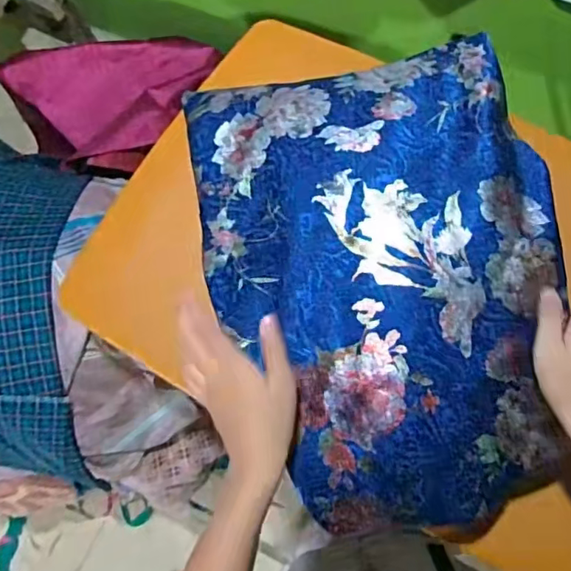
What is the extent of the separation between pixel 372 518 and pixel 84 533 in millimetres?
1073

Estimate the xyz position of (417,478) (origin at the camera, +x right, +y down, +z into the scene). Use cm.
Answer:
(11.4, 15.5, 45.0)

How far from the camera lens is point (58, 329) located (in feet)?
2.650

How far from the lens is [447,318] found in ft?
1.474

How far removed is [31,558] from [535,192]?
1.352m

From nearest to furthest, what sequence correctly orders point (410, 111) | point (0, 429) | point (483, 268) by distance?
1. point (483, 268)
2. point (410, 111)
3. point (0, 429)

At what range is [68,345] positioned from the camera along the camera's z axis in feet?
2.676

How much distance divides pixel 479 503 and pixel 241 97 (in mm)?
456

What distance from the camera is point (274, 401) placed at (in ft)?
1.427

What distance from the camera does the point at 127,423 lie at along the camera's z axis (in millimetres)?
900

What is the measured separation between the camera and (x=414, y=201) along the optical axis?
47.7 centimetres

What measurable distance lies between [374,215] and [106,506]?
3.682 feet

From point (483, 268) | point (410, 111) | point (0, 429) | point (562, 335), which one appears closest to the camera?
point (562, 335)

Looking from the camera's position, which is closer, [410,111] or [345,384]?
[345,384]

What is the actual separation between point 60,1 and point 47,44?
0.751 feet

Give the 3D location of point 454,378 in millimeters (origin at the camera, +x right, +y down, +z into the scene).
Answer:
(144, 74, 440)

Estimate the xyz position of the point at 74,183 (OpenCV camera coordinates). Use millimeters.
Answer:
(-352, -187, 973)

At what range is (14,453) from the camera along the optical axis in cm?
87.6

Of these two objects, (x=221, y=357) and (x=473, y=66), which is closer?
(x=221, y=357)

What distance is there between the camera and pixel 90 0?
58.51 inches

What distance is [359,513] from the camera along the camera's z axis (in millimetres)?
465

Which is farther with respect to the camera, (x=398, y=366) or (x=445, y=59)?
(x=445, y=59)

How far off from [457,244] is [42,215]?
0.655 m
